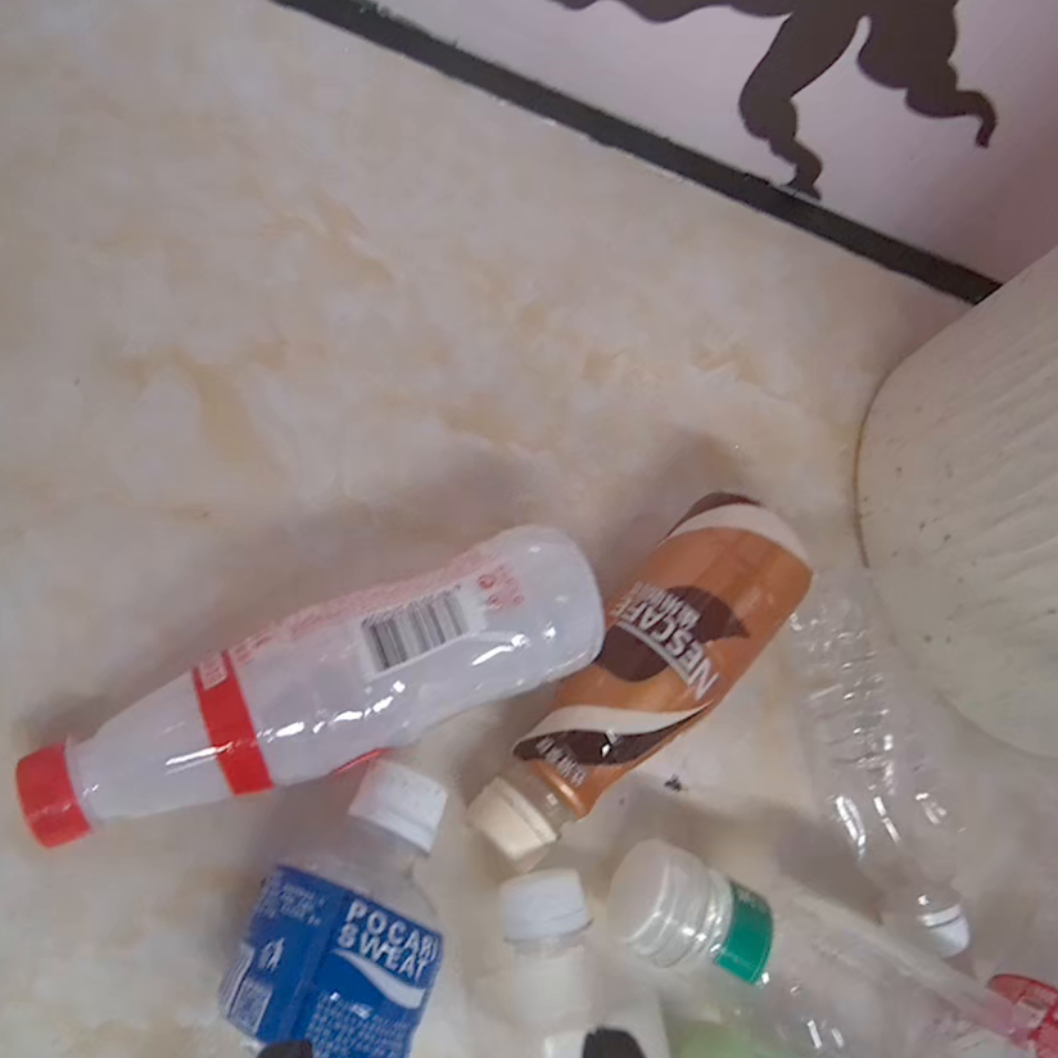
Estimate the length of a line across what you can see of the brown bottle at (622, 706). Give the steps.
Actual span ≈ 16.0 cm
Edge pixels: (505, 853), (775, 516)
Span in pixels = √((775 − 505)² + (853 − 516)²) = 432 px
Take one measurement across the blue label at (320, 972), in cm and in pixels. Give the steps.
Actual span ≈ 5.9 cm
Edge pixels: (242, 941), (421, 1013)
Span in pixels = √((421 − 242)² + (1013 − 941)²) = 193 px
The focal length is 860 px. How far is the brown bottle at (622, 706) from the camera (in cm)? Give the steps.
Distance from the camera = focal length × actual span ÷ span in pixels = 860 × 16.0 ÷ 432 = 31.9 cm
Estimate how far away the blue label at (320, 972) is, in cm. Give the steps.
Distance from the camera = focal length × actual span ÷ span in pixels = 860 × 5.9 ÷ 193 = 26.3 cm
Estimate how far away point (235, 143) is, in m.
0.375
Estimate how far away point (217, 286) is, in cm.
35.9
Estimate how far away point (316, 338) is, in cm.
36.8
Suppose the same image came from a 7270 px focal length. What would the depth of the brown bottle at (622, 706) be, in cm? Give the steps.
Distance from the camera = focal length × actual span ÷ span in pixels = 7270 × 16.0 ÷ 432 = 269.3 cm
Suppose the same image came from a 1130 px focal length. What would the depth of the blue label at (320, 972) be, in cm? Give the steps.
Distance from the camera = focal length × actual span ÷ span in pixels = 1130 × 5.9 ÷ 193 = 34.5 cm
